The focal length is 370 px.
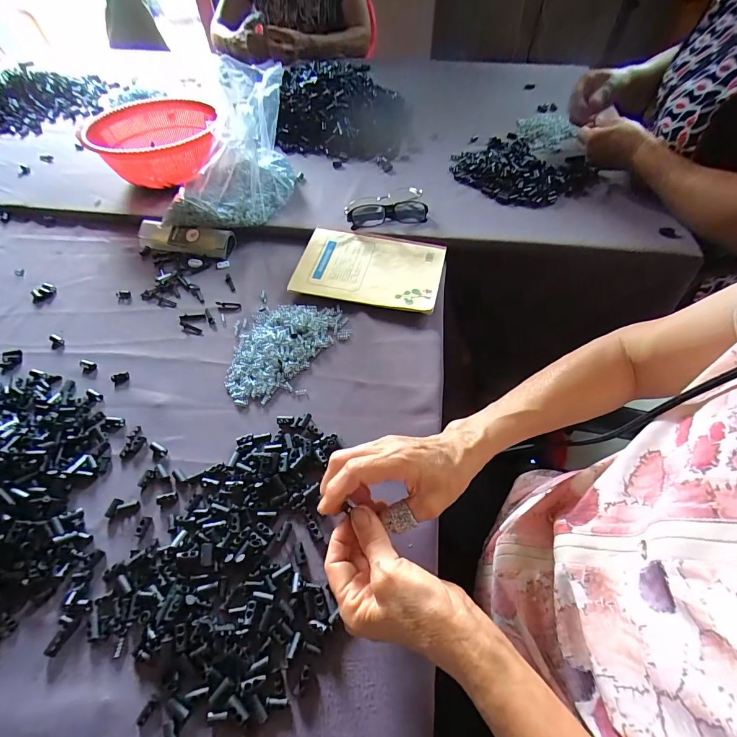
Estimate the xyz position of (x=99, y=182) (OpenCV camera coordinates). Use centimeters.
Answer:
(-51.7, -35.8, 70.9)

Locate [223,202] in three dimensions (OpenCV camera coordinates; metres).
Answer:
(-0.238, -0.274, 0.607)

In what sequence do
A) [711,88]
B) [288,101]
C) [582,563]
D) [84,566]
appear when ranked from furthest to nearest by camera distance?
[288,101], [711,88], [84,566], [582,563]

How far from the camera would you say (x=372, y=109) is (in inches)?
32.16

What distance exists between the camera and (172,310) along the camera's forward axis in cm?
52.9

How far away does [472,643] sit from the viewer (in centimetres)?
21.8

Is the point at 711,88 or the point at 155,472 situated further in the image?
the point at 711,88

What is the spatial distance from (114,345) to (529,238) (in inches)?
24.34

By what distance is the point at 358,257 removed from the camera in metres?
0.560

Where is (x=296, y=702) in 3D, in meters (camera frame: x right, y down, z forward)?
(-0.053, 0.248, 0.273)

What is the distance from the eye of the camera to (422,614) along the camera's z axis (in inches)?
8.84

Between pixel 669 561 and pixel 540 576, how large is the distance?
13.2cm

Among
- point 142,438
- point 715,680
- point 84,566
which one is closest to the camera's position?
point 715,680

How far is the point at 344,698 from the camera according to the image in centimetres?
27.6

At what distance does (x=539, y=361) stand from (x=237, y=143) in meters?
0.755

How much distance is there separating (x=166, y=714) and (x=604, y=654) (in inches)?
12.12

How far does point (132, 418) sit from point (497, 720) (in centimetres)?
42.7

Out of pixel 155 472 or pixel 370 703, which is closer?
pixel 370 703

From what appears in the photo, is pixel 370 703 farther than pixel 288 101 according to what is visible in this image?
No

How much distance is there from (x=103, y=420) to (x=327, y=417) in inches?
10.02

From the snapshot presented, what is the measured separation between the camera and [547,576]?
313mm

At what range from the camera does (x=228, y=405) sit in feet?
1.413

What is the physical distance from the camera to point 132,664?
0.291 m
